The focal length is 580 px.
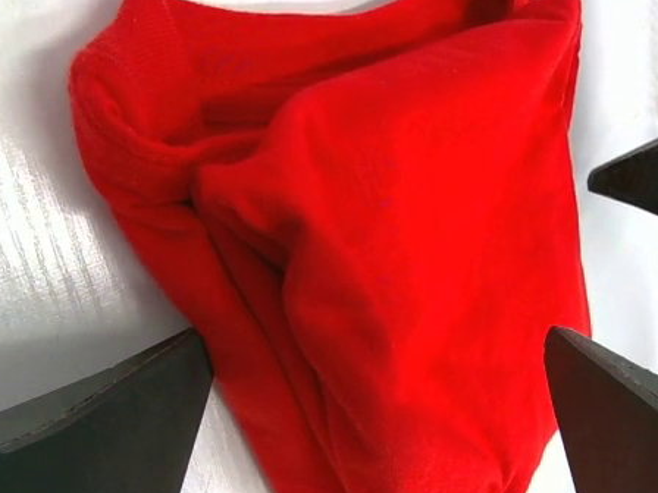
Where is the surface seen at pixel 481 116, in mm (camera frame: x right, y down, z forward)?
(48, -41, 181)

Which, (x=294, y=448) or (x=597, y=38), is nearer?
(x=294, y=448)

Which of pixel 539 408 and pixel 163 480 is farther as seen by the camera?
pixel 539 408

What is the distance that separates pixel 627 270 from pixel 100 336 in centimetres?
39.6

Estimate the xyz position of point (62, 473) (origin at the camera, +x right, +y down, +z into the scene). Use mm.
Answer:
(-39, 33, 87)

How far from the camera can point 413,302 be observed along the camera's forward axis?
0.555 feet

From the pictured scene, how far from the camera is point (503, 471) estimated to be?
0.20 meters

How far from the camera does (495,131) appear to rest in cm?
19.0

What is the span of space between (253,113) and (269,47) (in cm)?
1.8

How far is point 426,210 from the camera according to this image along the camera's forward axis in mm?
170

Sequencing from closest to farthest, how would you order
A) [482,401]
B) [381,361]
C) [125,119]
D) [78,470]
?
[78,470]
[125,119]
[381,361]
[482,401]

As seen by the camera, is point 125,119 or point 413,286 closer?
point 125,119

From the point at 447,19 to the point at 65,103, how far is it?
0.442 ft

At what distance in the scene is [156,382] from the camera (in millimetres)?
121

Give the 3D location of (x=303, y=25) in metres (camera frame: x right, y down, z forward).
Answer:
(-0.007, -0.061, 0.164)

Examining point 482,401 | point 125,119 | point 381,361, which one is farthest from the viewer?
point 482,401

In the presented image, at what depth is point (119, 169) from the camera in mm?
119

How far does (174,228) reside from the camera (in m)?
0.13

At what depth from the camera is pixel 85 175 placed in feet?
0.43

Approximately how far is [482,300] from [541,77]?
0.08m

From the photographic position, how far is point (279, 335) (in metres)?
0.14

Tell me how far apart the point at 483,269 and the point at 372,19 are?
0.09 metres

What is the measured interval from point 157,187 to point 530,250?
15.5 cm
